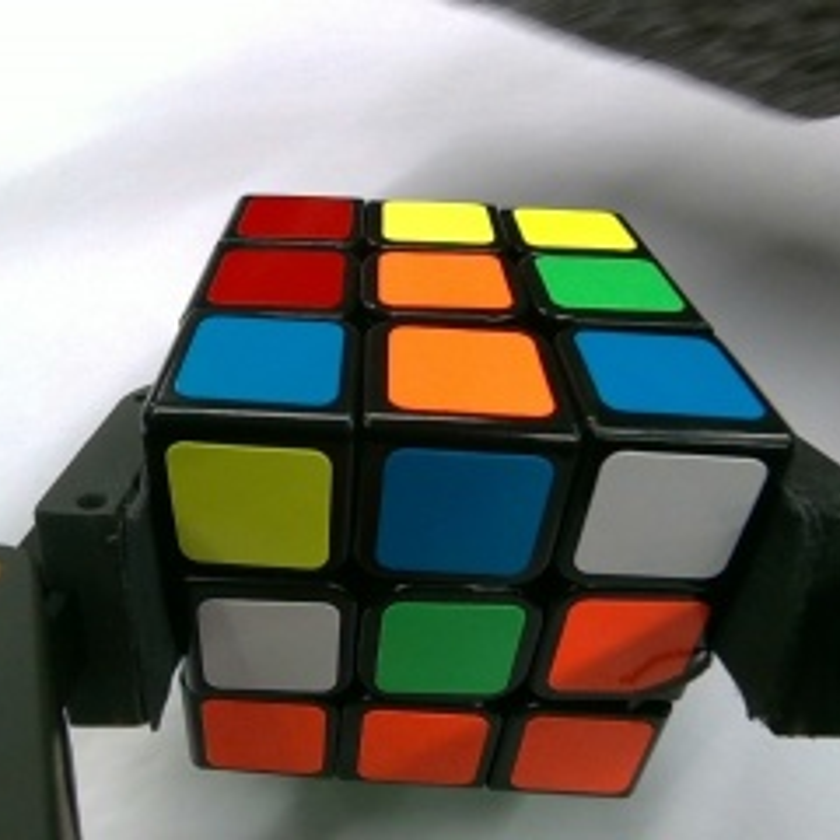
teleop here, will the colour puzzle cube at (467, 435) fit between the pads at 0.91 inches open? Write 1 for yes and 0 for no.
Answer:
0
